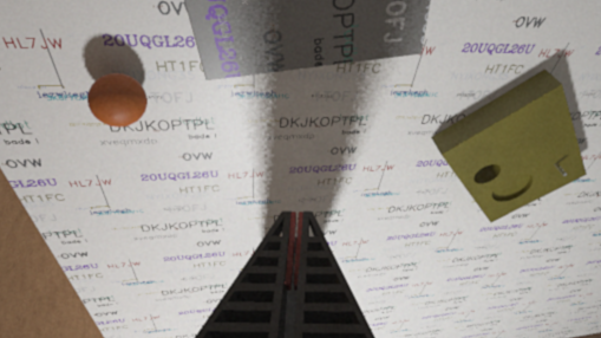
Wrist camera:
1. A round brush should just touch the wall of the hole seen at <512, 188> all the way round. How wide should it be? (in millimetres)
54
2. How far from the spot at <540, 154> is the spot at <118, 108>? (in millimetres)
441
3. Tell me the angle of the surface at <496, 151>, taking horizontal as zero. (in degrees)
0
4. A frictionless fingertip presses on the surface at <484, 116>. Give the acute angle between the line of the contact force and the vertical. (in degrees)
90
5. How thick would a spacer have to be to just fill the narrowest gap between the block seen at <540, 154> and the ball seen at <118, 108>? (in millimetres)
295
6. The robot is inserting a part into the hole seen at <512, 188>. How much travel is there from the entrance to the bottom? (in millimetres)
7
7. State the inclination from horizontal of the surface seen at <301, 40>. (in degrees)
0
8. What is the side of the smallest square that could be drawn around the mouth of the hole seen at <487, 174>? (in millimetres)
34
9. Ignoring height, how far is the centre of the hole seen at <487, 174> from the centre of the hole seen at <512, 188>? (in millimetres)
57
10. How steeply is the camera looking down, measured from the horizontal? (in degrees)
43
